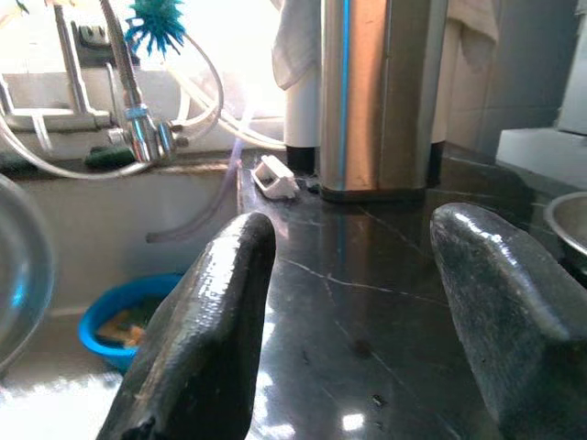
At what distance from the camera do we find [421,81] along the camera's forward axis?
0.320 metres

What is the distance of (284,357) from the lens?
168mm

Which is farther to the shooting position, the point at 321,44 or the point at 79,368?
the point at 79,368

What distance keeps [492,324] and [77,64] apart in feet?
1.802

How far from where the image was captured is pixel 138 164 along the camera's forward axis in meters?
0.491

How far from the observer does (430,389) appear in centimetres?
15.0

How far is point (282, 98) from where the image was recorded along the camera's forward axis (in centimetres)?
42.5

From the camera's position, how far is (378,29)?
30.1 cm

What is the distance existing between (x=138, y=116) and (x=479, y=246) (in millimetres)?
337

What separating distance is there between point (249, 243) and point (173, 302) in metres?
0.020

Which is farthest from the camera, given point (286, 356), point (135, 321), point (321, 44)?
point (135, 321)

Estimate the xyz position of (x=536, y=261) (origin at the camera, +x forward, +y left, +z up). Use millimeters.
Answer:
(64, -44, -9)

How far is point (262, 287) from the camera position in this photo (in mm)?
83

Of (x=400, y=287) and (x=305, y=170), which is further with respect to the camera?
(x=305, y=170)

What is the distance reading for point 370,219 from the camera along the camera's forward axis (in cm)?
31.6

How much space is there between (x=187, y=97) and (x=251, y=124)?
0.096 meters

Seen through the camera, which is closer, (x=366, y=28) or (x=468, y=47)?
(x=366, y=28)

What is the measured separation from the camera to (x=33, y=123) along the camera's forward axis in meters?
0.471

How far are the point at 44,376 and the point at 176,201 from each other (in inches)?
10.61

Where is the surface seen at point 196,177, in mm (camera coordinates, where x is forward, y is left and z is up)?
(507, 129, 50)

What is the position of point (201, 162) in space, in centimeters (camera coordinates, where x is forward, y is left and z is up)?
(51.3, 12.4, 7.2)

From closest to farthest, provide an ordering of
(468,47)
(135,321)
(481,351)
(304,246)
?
1. (481,351)
2. (304,246)
3. (468,47)
4. (135,321)

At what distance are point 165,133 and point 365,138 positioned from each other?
0.624ft
